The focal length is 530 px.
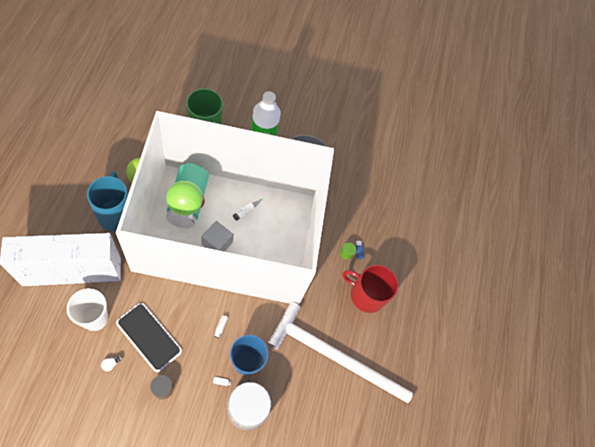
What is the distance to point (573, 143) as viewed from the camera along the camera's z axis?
159.0cm

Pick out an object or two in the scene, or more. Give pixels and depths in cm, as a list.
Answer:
- cylinder [348,251]: 130.6 cm
- cup [88,309]: 117.2 cm

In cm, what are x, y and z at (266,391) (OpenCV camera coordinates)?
(-6.3, 34.0, 107.2)

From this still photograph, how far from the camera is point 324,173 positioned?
1240 millimetres

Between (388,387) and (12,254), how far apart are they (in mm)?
845

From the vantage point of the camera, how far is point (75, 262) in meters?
1.088

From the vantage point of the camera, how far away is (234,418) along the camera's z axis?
41.42 inches

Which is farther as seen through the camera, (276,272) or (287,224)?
(287,224)

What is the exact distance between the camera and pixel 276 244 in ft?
4.309

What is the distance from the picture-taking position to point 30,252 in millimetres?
1069

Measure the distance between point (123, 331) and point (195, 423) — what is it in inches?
9.97

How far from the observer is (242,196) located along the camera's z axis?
1.355 m

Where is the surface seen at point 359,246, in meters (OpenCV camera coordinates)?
(0.153, 0.058, 1.336)

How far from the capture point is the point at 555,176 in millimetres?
1531

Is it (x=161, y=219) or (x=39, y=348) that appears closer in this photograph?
(x=39, y=348)

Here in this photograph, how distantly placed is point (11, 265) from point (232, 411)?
53.9cm

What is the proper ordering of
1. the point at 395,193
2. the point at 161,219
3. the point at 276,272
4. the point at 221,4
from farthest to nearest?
the point at 221,4 > the point at 395,193 > the point at 161,219 > the point at 276,272

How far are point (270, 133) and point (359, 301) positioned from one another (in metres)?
0.467
